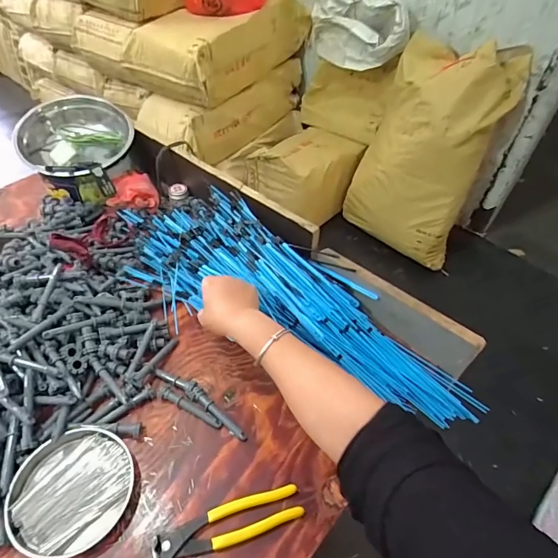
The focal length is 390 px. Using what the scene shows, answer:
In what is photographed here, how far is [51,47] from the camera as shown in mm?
2077

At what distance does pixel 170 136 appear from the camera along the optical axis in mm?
1673

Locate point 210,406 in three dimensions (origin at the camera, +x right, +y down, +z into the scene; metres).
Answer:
(-0.094, 0.174, 0.535)

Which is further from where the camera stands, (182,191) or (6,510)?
(182,191)

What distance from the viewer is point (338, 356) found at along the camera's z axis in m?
0.553

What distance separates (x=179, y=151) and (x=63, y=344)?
0.418 metres

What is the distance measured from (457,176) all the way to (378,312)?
1108mm

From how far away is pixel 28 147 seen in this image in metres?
0.786

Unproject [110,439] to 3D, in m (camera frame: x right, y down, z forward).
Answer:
(-0.210, 0.200, 0.492)

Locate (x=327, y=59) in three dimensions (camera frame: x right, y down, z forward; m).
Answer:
(0.214, -0.963, 1.729)

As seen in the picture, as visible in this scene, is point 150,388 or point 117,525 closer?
point 117,525

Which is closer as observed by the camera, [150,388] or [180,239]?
[150,388]

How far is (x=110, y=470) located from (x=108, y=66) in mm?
1817

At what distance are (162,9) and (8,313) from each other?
63.17 inches

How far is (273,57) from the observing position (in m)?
1.799

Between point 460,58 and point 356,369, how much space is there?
1337mm

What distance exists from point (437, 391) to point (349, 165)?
4.463 feet

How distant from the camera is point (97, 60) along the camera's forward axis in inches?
69.07

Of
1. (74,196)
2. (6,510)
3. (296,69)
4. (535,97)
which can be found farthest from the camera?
(296,69)

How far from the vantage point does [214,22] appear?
154.4cm

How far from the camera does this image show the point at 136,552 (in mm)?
429

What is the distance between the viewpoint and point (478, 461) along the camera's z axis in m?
1.211

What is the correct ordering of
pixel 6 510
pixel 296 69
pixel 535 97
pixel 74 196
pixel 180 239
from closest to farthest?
pixel 6 510
pixel 180 239
pixel 74 196
pixel 535 97
pixel 296 69
